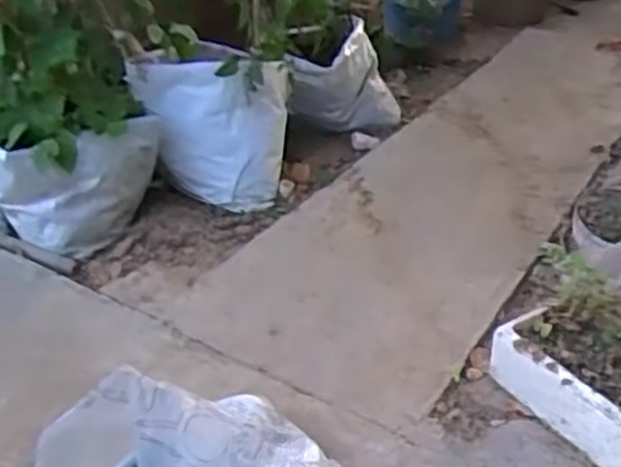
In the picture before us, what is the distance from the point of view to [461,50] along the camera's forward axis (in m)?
2.65

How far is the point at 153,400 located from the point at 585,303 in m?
0.79

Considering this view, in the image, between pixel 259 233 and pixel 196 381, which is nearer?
pixel 196 381

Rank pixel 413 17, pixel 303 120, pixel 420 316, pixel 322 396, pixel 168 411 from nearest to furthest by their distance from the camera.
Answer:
pixel 168 411, pixel 322 396, pixel 420 316, pixel 303 120, pixel 413 17

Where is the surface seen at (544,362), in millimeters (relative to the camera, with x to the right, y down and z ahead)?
(382, 209, 1191)

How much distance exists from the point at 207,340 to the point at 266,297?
0.456ft

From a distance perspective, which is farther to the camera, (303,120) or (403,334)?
(303,120)

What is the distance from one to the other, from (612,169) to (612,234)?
370 millimetres

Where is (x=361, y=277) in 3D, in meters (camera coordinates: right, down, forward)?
(0.104, 0.089, 1.509)

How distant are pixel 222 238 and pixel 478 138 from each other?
2.721 feet

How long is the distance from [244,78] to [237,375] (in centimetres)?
68.0

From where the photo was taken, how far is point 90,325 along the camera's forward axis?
1.40m

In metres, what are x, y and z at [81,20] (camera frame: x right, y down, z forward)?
(-0.487, -0.453, 1.699)

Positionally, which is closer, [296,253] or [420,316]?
[420,316]

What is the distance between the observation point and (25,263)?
155.7 centimetres

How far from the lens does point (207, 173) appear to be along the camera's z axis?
1748 mm

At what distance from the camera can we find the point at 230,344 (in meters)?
1.37

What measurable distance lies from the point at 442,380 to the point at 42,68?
3.142 ft

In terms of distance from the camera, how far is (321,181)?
1856 millimetres

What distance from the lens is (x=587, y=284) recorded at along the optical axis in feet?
4.29

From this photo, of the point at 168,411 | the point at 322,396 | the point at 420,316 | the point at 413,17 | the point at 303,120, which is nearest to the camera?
the point at 168,411

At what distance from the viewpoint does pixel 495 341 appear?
127.0 cm

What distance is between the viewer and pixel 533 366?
1.21 metres
